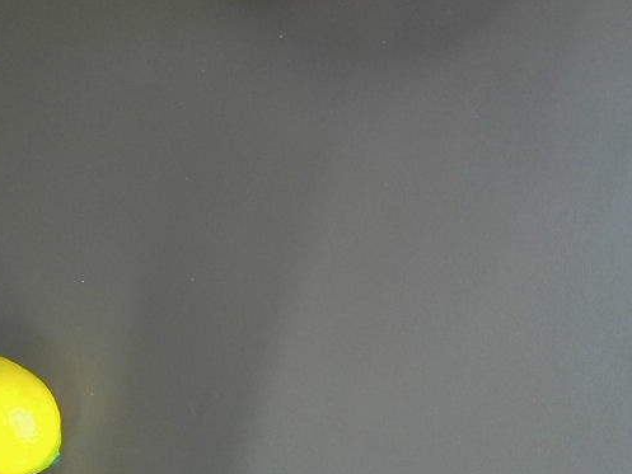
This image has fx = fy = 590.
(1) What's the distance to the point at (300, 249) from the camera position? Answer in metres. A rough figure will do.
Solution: 0.38m
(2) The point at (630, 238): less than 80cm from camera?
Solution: yes
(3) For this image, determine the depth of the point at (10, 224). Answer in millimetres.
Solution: 391mm
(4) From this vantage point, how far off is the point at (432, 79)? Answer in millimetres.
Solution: 377mm
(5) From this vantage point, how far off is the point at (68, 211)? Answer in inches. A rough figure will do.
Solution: 15in
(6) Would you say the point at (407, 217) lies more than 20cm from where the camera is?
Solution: yes
